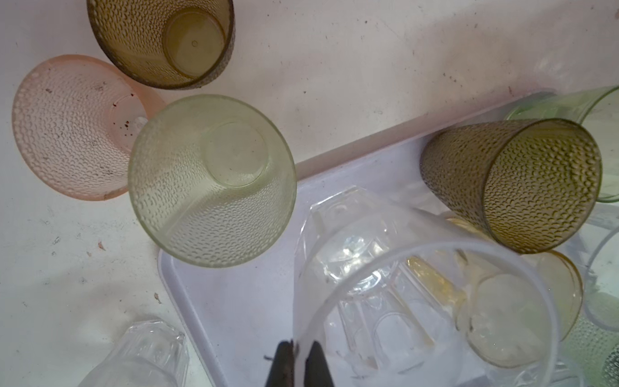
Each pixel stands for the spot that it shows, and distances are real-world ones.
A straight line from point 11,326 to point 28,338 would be 0.7 in long.
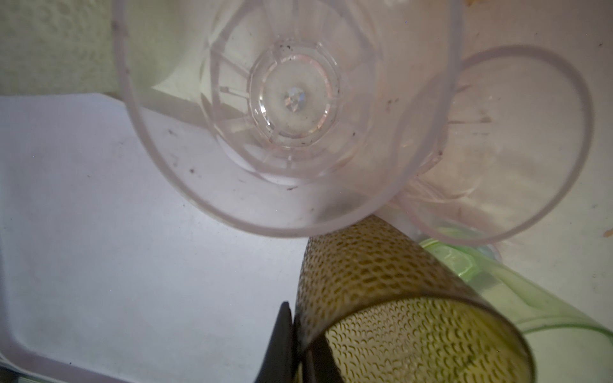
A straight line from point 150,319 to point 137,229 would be 3.4 in long.
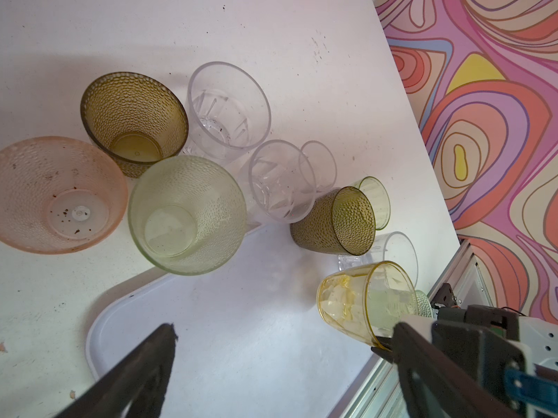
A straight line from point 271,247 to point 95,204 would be 7.7 in long.
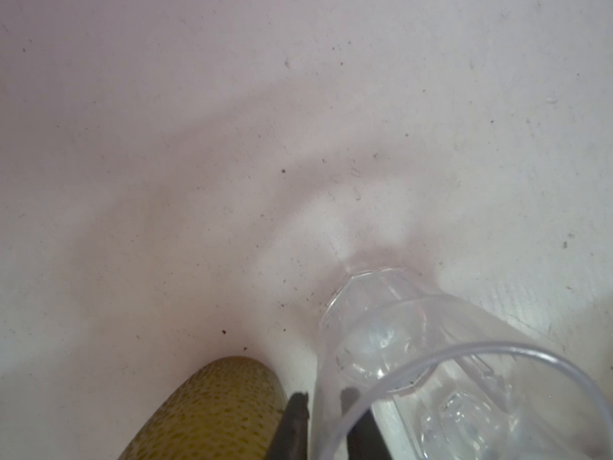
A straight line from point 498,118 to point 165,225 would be 6.2 in long.
